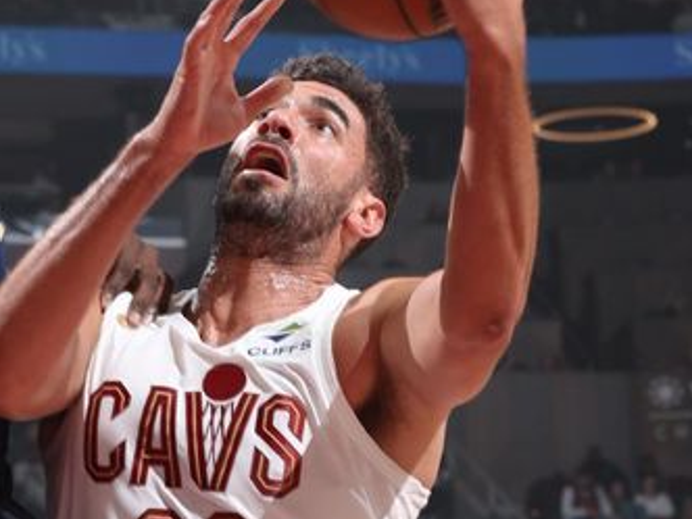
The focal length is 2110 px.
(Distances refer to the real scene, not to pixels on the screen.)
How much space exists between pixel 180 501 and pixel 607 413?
64.5 feet

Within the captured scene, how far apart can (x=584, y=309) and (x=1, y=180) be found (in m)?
7.00

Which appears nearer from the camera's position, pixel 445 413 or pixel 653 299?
pixel 445 413

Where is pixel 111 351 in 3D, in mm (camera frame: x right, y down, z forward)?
(-410, 160, 3677)

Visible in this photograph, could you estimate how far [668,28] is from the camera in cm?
2432

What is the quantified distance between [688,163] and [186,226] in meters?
6.39

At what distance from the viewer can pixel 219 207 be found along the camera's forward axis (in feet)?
12.7

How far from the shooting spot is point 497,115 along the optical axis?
318cm

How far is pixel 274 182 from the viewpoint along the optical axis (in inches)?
151

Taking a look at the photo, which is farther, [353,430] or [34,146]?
[34,146]

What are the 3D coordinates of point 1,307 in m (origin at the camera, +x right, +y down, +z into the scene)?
(-0.53, 0.07, 3.21)

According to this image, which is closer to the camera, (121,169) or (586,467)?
(121,169)

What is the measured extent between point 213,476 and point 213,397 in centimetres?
14

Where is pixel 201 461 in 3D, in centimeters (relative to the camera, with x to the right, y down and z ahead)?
(-24, 34, 356)

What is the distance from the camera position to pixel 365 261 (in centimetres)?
2308

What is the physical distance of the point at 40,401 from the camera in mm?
3342

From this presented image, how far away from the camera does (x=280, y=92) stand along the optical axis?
3.64 metres

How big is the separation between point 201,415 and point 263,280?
0.35 m

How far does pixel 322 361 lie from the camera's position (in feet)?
11.8

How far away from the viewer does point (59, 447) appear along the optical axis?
3.64 m

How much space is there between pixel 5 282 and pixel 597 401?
20.0 meters
